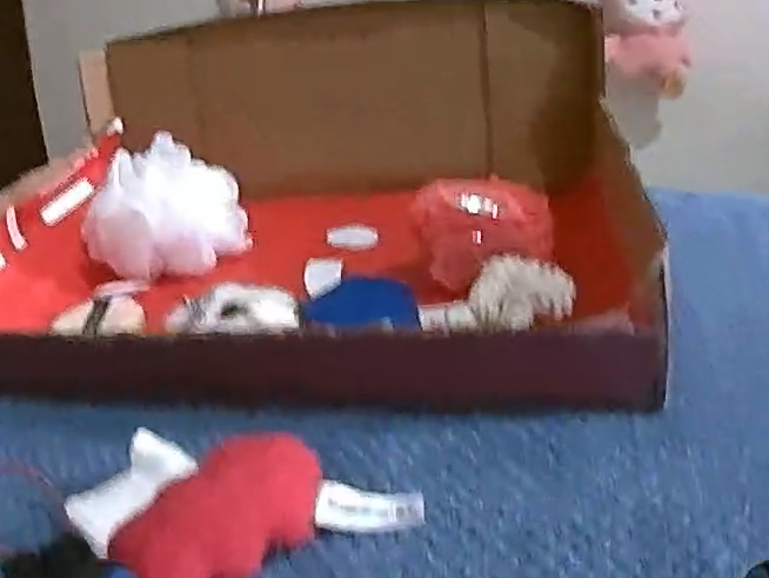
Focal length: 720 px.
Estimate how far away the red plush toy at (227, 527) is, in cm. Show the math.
Physical size ≈ 3.5 cm
Endpoints: (189, 475), (259, 569)
Apparent size = √((259 − 189)² + (569 − 475)²) = 117 px
Depth = focal length × physical size ÷ apparent size = 720 × 3.5 ÷ 117 = 21.5 cm
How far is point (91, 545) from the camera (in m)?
0.205
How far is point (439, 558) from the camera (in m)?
0.215
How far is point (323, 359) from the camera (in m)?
0.263
